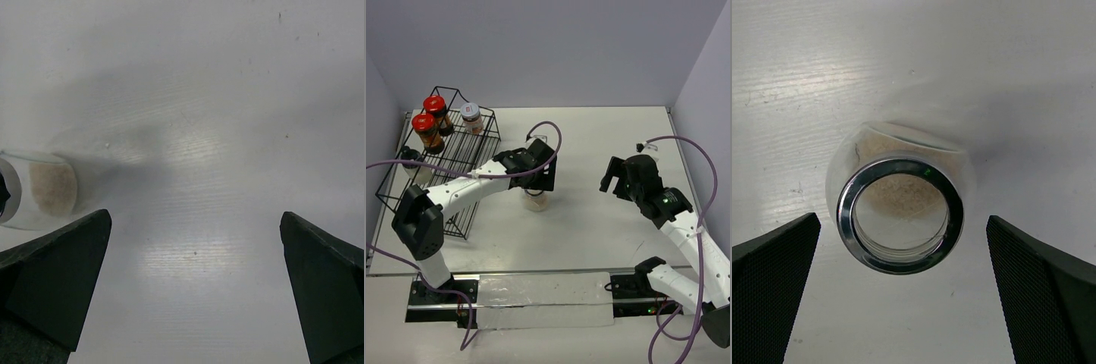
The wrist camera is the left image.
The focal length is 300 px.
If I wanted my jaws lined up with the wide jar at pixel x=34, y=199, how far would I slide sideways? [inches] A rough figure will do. Something like 7 in left.
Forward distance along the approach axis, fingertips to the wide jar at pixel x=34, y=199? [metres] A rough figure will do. I'd say 0.10 m.
